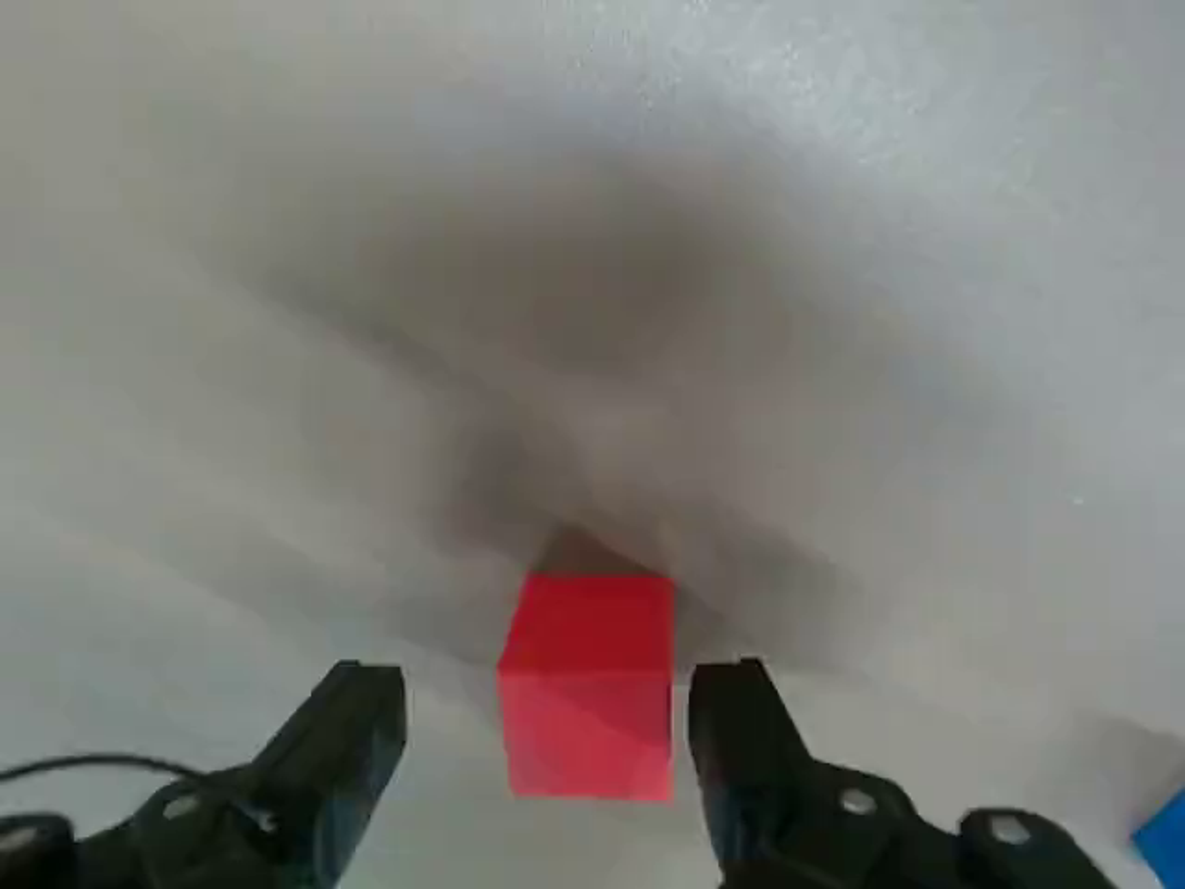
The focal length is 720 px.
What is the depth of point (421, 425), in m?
0.155
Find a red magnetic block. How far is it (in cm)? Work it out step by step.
Location: (586, 667)
Edges: (584, 795), (586, 576)
Size in the image = √((586 − 584)² + (795 − 576)²) = 219 px
True size ≈ 4.6 cm
Depth = focal length × true size / size in the image = 720 × 4.6 / 219 = 15.1 cm
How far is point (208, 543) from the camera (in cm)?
17.2
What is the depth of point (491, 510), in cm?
16.3
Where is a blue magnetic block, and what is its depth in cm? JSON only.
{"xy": [1154, 843], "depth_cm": 18.6}
